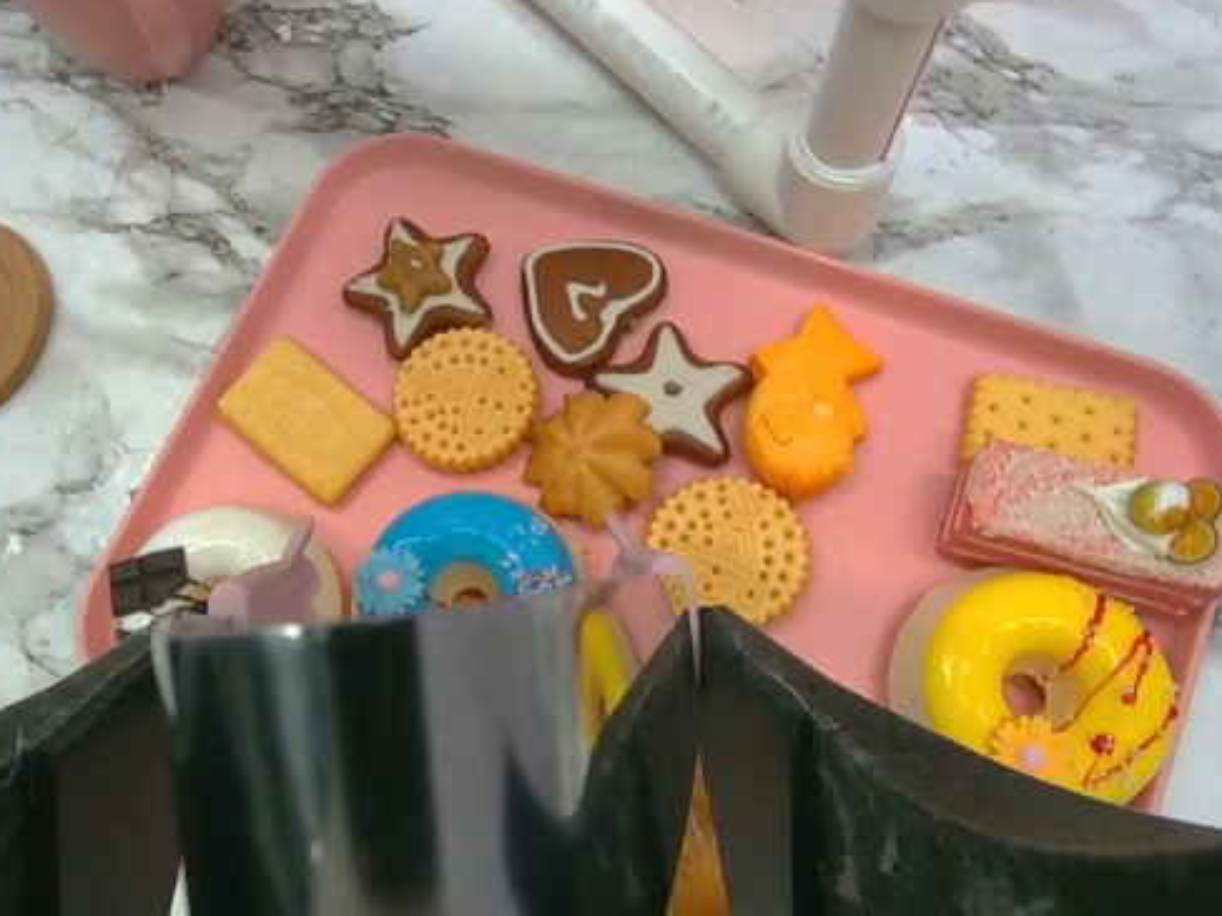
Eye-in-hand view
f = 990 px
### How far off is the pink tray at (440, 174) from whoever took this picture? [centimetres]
35.4

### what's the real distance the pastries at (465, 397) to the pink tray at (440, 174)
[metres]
0.093

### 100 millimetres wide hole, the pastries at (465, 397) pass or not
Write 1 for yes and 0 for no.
1

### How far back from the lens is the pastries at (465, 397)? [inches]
12.4

